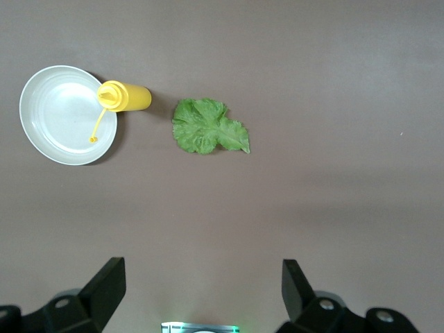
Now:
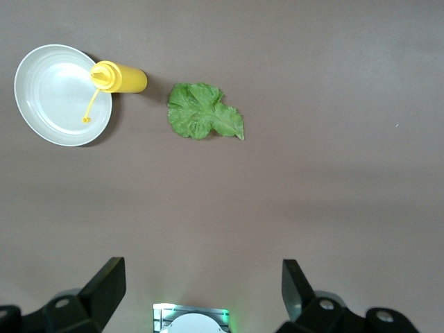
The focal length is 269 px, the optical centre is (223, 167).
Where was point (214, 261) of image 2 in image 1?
[222, 276]
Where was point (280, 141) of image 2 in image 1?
[286, 153]
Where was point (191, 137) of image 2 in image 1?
[197, 152]
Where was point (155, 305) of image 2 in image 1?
[163, 324]
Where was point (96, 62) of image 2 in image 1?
[101, 81]
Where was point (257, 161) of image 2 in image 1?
[263, 174]
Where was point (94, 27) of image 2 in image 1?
[98, 47]
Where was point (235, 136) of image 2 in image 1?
[241, 149]
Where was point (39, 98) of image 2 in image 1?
[44, 119]
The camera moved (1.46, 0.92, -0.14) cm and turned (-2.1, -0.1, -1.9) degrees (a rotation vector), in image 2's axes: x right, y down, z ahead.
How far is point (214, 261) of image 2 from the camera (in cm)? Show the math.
In image 1: (222, 276)
Lens distortion: small
With the camera's turn undone = (222, 276) rotated by (2.1, 0.1, 1.9) degrees = (219, 265)
Parallax in x = 219 - 214 = 5 px, too small to triangulate
Depth ~ 64.7 cm
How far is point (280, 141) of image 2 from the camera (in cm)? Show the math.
In image 1: (286, 153)
Lens distortion: small
With the camera's turn undone = (286, 153) rotated by (2.1, 0.1, 1.9) degrees = (287, 145)
Parallax in x = 287 - 280 = 7 px, too small to triangulate
Depth ~ 56.3 cm
